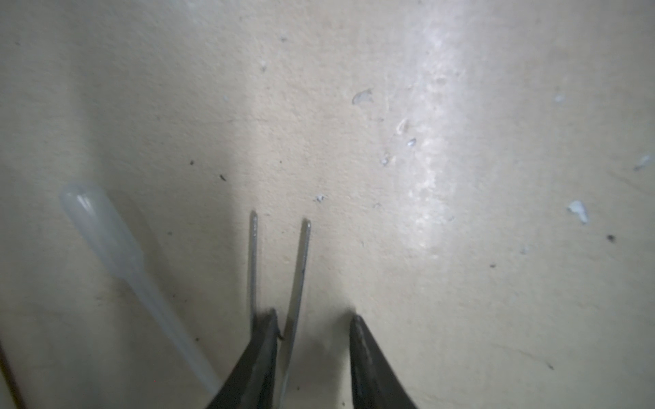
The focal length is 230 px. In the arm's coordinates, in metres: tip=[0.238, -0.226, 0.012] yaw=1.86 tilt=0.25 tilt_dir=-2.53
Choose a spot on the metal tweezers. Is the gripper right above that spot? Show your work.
Metal tweezers: pixel (301, 269)
Where the gripper would land: (312, 324)
Offset right in the picture ≈ -0.006 m
Offset up in the picture ≈ 0.024 m
Picture right, in the arm's axes = (cos(yaw), sin(yaw)) = (cos(1.86), sin(1.86)) = (-0.285, 0.958)
Picture up, in the arm's axes = (-sin(yaw), cos(yaw)) = (-0.958, -0.285)
Move = offset right × picture right + offset up × picture up = -0.006 × (-0.285, 0.958) + 0.024 × (-0.958, -0.285) = (-0.021, -0.013) m
Target = tip + move = (0.238, -0.226) + (-0.021, -0.013) = (0.217, -0.239) m
Distance to move = √((-0.021)² + (-0.013)²) = 0.025 m
Lined up (within 0.02 m)? 0.025 ≥ 0.02, so no
